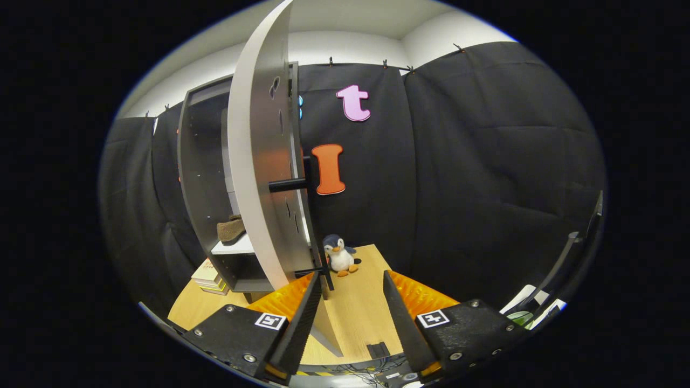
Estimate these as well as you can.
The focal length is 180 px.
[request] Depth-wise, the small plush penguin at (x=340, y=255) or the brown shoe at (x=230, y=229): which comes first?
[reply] The brown shoe, by the look of it.
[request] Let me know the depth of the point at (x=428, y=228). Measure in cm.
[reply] Estimated at 103.7 centimeters.
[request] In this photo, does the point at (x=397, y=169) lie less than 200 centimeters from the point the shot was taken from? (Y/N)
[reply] Y.
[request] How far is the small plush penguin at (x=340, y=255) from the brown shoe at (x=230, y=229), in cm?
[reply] approx 49.6 centimeters
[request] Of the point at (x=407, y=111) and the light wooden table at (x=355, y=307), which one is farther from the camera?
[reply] The point at (x=407, y=111) sits farther back.
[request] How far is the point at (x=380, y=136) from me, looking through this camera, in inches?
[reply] Maybe 38.3 inches.
